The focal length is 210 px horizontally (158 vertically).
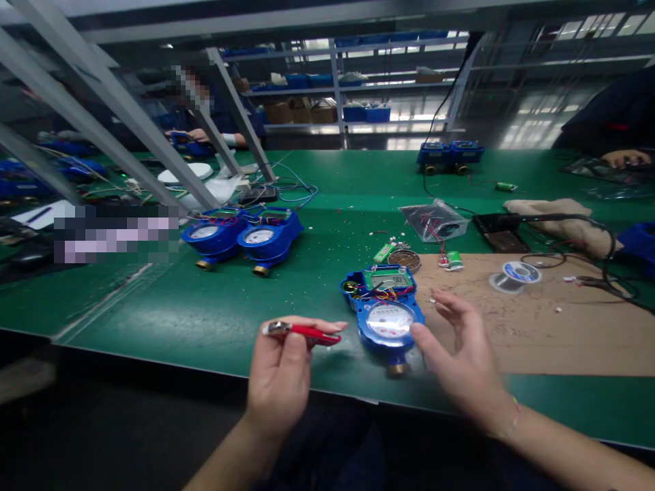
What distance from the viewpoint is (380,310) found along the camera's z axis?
0.280 metres

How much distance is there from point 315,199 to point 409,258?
0.438 m

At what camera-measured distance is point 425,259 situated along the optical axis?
441 mm

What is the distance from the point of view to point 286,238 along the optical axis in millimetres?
466

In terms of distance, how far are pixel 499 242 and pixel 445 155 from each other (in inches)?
20.24

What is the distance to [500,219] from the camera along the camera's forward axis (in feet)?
1.453

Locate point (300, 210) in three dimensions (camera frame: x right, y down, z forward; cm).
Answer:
(-8.2, -14.7, 68.4)

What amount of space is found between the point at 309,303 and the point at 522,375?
1.133 ft

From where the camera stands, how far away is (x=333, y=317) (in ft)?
1.219

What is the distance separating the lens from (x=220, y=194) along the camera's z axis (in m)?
0.810

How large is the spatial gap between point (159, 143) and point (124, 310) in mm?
456

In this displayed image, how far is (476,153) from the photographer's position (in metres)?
0.692

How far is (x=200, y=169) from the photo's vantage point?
40.58 inches

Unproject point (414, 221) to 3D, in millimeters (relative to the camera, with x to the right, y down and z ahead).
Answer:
(231, -82, 534)

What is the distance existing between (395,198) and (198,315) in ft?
2.089

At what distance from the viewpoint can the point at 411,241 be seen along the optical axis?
0.500 metres

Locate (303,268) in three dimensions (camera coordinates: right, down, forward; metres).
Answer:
(-0.052, 0.070, 0.486)

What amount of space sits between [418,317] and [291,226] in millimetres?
339

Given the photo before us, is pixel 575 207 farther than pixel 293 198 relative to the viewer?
No
